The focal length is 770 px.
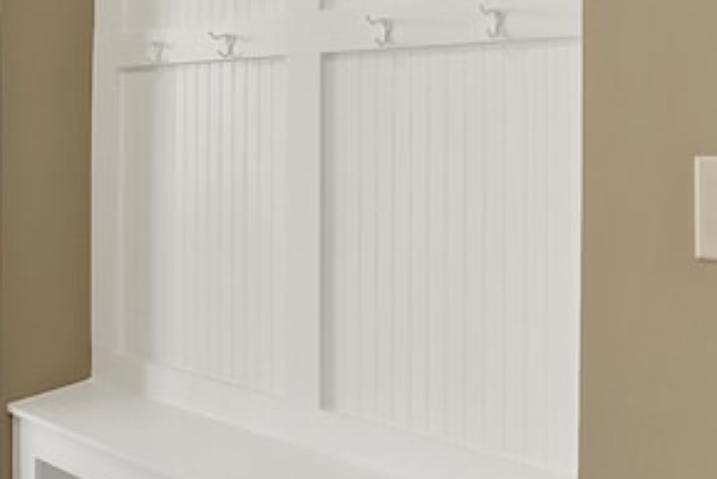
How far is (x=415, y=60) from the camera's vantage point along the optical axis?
1773 mm

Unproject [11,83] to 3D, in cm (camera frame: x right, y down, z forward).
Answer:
(-97, -43, 198)

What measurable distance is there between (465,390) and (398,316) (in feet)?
0.69

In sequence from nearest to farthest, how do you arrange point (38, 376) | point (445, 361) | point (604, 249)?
1. point (604, 249)
2. point (445, 361)
3. point (38, 376)

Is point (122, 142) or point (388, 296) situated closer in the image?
point (388, 296)

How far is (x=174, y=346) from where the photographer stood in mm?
2225

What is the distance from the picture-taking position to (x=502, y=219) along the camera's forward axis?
67.3 inches

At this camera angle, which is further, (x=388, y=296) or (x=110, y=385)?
(x=110, y=385)

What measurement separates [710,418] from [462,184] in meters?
0.70

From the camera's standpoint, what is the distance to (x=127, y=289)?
2295 mm

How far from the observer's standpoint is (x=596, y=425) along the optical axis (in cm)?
129

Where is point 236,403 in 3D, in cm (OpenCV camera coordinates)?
(-34, 43, 211)

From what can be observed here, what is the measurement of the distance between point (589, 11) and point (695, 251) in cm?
38

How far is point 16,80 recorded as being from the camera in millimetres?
1995

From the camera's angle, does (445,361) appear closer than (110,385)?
Yes

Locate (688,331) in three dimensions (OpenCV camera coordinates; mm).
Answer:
(445, 117, 1208)

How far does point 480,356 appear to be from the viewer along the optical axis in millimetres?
1770

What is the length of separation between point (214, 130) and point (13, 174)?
59cm

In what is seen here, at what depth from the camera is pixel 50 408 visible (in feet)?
6.92

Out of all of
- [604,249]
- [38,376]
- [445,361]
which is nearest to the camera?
[604,249]

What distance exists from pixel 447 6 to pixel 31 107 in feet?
3.92

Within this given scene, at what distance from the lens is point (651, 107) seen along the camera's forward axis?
3.89 feet

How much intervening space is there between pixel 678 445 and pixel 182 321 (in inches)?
53.1
